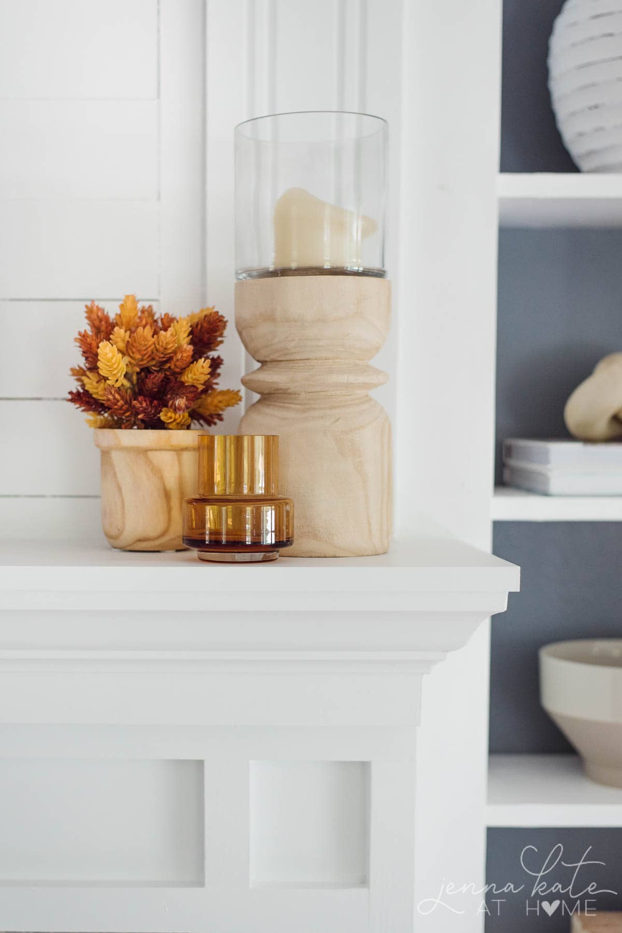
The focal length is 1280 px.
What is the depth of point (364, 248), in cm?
109.4
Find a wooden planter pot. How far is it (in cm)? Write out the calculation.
Position in the image: (145, 486)
Edges: (140, 549), (151, 431)
Size in pixels = sqrt((151 - 140)^2 + (549 - 431)^2) = 119 px
True size ≈ 10.3 cm
Distance from the camera = focal length * true size / size in pixels = 1280 * 10.3 / 119 = 110.8 cm
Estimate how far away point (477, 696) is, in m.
1.311
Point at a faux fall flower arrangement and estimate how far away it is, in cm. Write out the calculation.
Position in the image: (150, 368)
Edges: (72, 368), (238, 392)
Size in pixels = sqrt((238 - 72)^2 + (392 - 368)^2) = 168 px
True size ≈ 14.6 cm
Distance from the camera = focal length * true size / size in pixels = 1280 * 14.6 / 168 = 111.2 cm
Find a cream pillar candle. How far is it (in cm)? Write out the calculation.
Position in the image: (317, 233)
Edges: (274, 223), (362, 244)
Size in pixels = sqrt((362 - 274)^2 + (244 - 223)^2) = 90 px
True size ≈ 7.6 cm
Distance from the camera = focal length * true size / size in pixels = 1280 * 7.6 / 90 = 108.1 cm
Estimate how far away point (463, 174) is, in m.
1.280
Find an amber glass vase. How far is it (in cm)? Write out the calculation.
Position in the image: (238, 501)
Edges: (238, 435), (238, 562)
Size in pixels = 562 - 435 = 127 px
True size ≈ 10.4 cm
Distance from the camera = focal length * true size / size in pixels = 1280 * 10.4 / 127 = 104.8 cm
